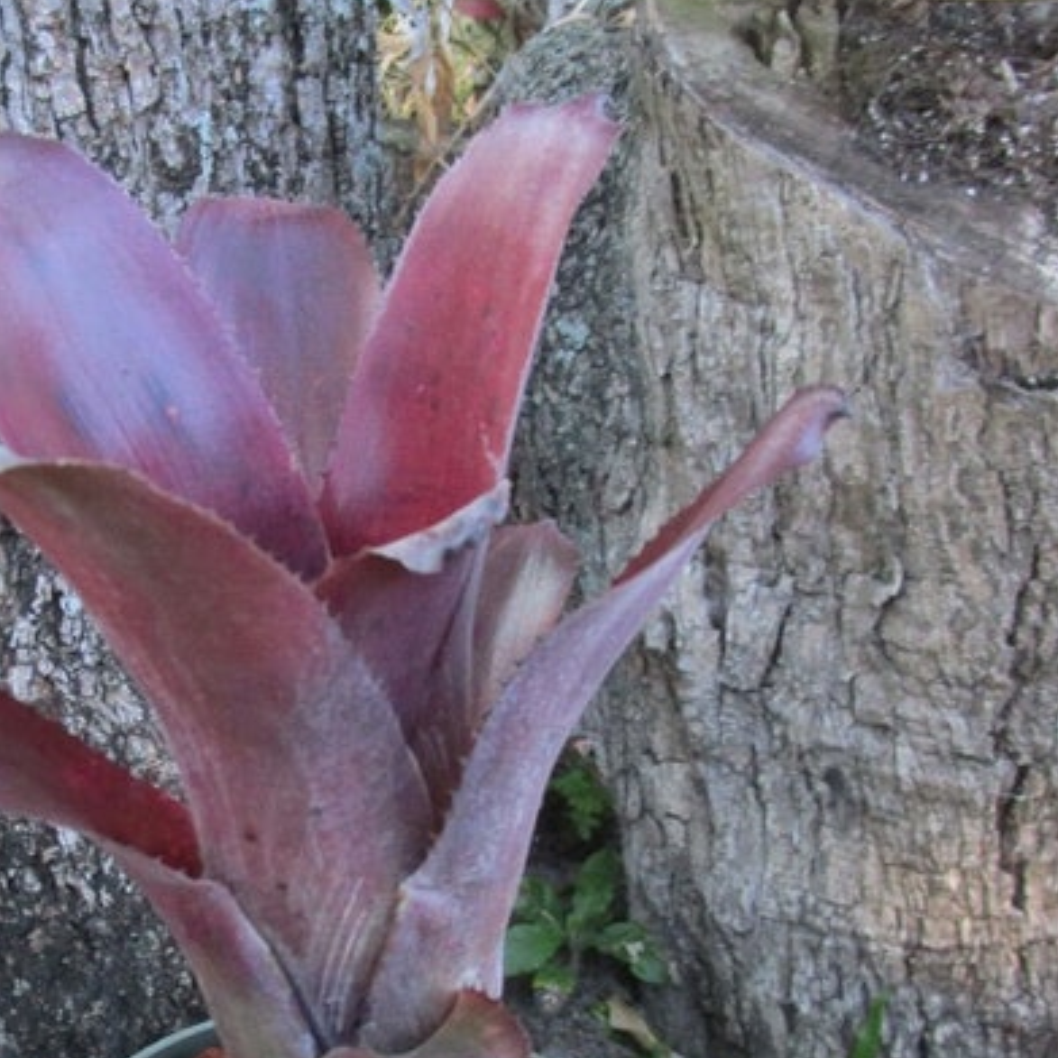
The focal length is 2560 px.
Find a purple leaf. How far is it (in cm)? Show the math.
Position in the image: (534, 745)
Opposite edges: (366, 1037), (810, 388)
Size in pixels = sqrt((810 - 366)^2 + (1037 - 388)^2) = 786 px
True size ≈ 17.6 cm
Depth = focal length * true size / size in pixels = 2560 * 17.6 / 786 = 57.3 cm
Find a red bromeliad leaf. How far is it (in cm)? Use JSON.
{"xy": [212, 702], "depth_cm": 55.2}
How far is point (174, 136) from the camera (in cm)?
88.3
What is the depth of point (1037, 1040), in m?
0.926
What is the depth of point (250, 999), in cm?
60.1
